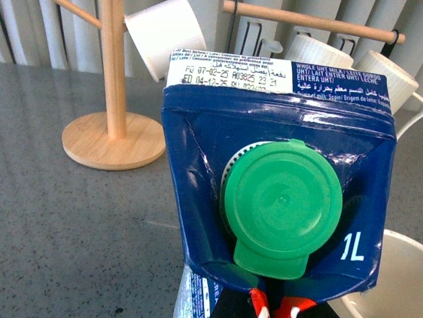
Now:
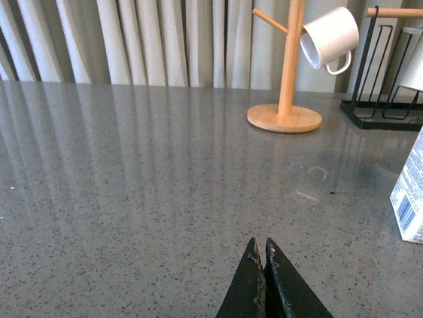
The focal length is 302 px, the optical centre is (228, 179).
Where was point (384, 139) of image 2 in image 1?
hidden
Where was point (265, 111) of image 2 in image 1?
[92, 127]
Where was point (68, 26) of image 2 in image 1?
out of view
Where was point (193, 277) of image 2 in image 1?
out of view
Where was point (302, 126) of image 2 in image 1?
[130, 162]
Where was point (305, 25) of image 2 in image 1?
[127, 19]
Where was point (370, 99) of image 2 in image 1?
hidden
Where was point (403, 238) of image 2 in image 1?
out of view
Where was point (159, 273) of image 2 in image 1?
out of view
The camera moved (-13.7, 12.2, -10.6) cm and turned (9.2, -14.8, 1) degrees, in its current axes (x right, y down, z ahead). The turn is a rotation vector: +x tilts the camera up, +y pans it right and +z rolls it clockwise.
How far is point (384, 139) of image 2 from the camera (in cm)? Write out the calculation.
In image 1: hidden, so can't triangulate
Depth ≈ 47.8 cm
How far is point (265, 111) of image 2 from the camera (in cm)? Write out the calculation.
In image 1: (92, 127)
Lens distortion: small
Corrected for the turn = (92, 127) rotated by (-9.2, 14.8, -1) degrees = (179, 180)
Disparity in x = 179 − 265 = -86 px
Pixels from centre = 179 − 228 = -49 px
Depth = (focal length × move right − pixels from centre × move ahead) / disparity = (302 × (-13.7) − (-49) × (-10.6)) / (-86) = (-4137.4 − 519.4) / (-86) = -4656.8 / (-86) = 54.1 cm
